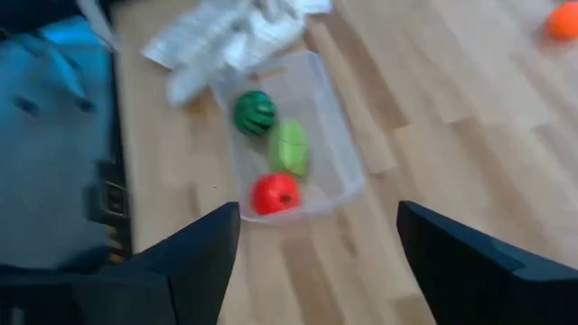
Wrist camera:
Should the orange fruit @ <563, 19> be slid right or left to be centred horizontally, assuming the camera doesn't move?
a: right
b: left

b

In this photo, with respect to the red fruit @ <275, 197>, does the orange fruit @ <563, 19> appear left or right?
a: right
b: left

a

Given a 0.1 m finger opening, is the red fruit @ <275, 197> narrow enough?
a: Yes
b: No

a

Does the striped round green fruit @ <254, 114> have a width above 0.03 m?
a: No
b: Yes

b

